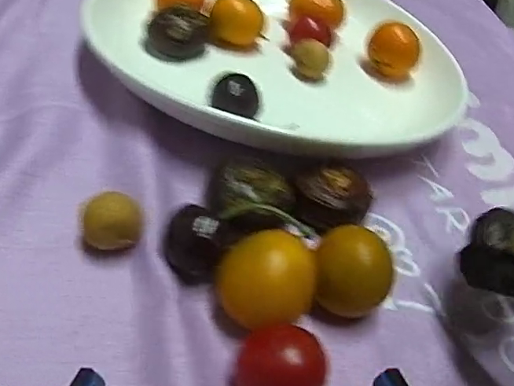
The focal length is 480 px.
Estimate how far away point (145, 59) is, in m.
0.275
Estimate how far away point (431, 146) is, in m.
0.287
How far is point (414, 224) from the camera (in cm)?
23.9
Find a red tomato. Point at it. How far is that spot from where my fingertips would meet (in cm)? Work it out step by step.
Where the fingertips would meet: at (234, 376), depth ≈ 13.1 cm
Red tomato: at (280, 366), depth ≈ 15.2 cm
Forward = object depth − fingertip depth = 15.2 − 13.1 = 2.1 cm
Right of the fingertips ≈ 1.5 cm
Down from the fingertips ≈ 0.3 cm
Straight-line distance = √(forward² + right² + down²) = √(2.1² + 1.5² + 0.3²) = 2.6 cm
